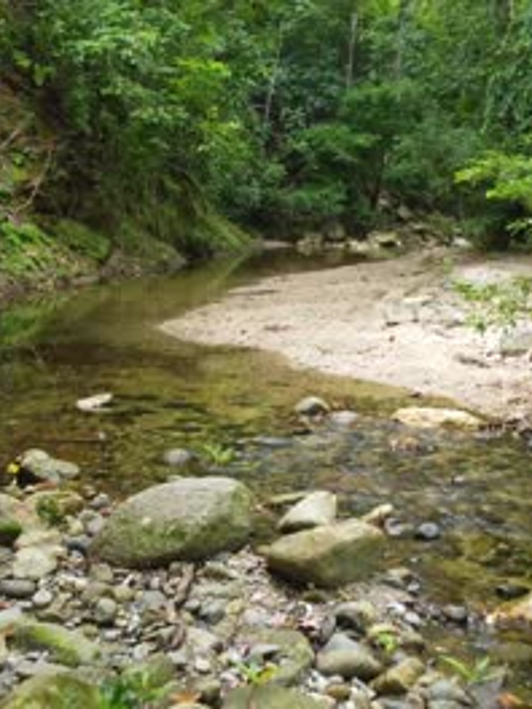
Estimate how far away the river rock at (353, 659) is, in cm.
346.1
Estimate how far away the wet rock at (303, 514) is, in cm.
500.4
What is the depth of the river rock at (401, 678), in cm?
337.1
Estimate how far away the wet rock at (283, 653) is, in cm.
352.6
